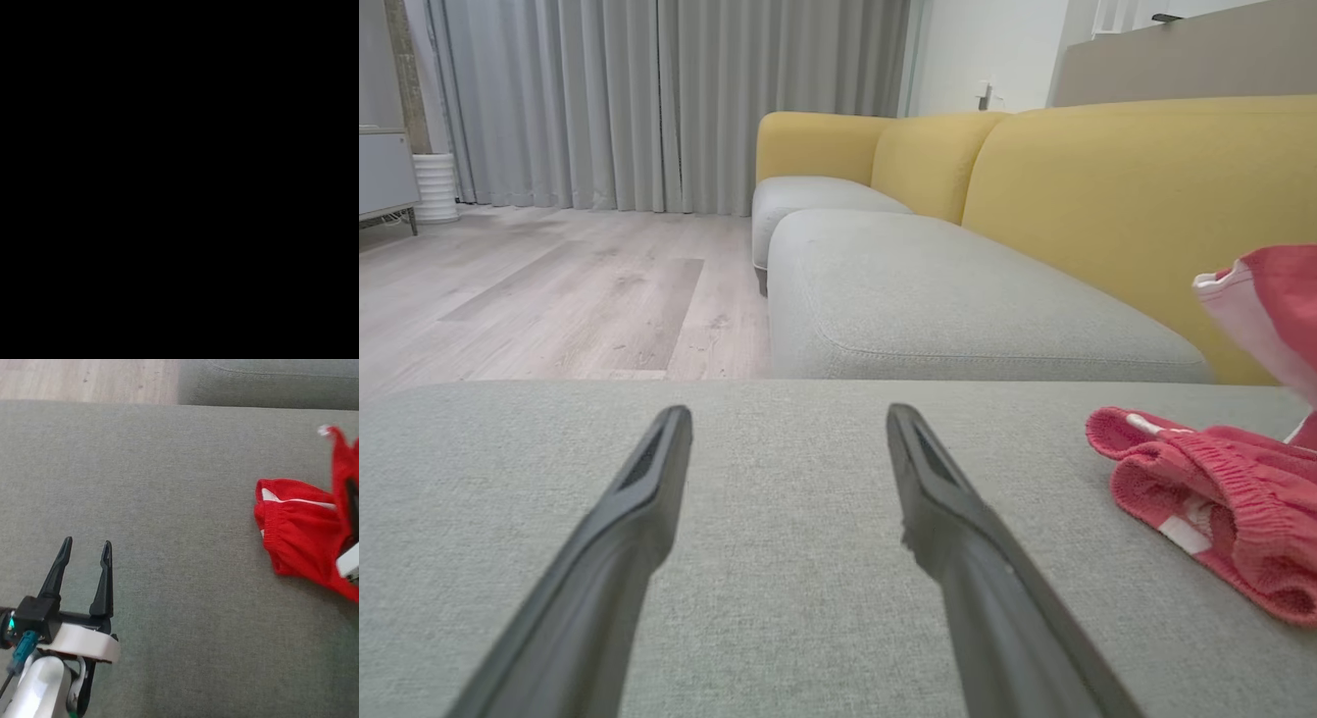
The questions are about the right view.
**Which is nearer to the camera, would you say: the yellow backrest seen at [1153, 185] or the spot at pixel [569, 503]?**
The spot at pixel [569, 503] is closest.

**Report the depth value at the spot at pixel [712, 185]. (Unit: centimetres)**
The depth is 343.9 cm.

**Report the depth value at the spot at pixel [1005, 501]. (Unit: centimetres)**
That's 27.7 cm.

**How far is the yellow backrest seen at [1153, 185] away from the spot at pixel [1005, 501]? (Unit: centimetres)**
It comes to 84.1 cm.

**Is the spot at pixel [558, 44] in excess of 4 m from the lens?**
No.

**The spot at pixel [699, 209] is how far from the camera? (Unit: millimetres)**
Somewhere near 3481 mm.

